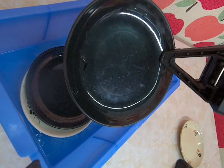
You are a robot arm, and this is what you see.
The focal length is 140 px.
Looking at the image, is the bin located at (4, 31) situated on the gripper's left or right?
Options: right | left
left
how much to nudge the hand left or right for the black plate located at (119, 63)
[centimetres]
1.6 cm right.
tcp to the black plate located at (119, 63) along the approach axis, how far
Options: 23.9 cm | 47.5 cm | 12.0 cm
12.0 cm
